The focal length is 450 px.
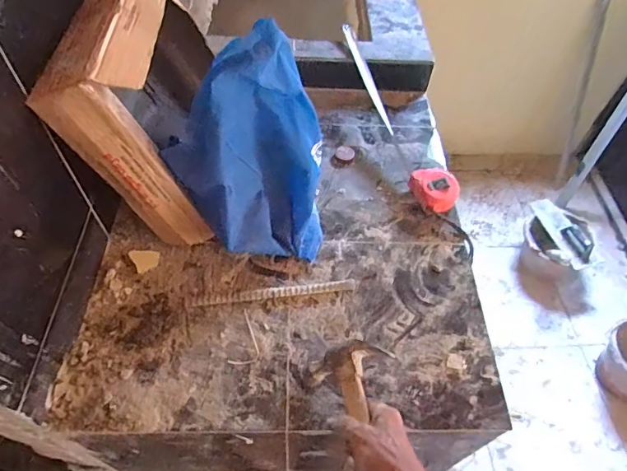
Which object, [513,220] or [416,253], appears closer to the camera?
[416,253]

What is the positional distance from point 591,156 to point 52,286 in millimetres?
1828

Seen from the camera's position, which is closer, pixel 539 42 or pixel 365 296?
pixel 365 296

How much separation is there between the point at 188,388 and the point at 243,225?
0.24 m

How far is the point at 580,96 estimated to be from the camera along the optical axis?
73.32 inches

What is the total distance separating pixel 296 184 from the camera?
0.69 m

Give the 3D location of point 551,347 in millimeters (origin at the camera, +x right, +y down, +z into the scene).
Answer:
(789, 372, 1499)

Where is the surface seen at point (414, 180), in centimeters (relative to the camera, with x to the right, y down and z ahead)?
(18.0, -9.8, 80.8)

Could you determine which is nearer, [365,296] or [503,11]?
[365,296]

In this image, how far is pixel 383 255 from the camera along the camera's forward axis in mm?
755

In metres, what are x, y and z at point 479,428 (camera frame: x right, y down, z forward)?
(0.219, 0.255, 0.598)

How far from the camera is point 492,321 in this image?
1585 mm

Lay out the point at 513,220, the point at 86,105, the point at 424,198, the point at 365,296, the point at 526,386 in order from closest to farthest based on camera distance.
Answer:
1. the point at 86,105
2. the point at 365,296
3. the point at 424,198
4. the point at 526,386
5. the point at 513,220

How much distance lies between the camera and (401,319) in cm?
68.3

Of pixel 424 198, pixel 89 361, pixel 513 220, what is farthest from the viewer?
pixel 513 220

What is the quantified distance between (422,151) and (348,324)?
0.41 metres

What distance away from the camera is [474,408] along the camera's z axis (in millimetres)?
610

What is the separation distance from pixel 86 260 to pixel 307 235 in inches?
13.16

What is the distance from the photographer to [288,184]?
69.4 cm

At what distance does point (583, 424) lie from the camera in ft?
4.37

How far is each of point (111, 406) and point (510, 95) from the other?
213.9 centimetres

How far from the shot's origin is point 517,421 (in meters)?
1.36

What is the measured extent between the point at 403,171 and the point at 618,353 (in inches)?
38.85
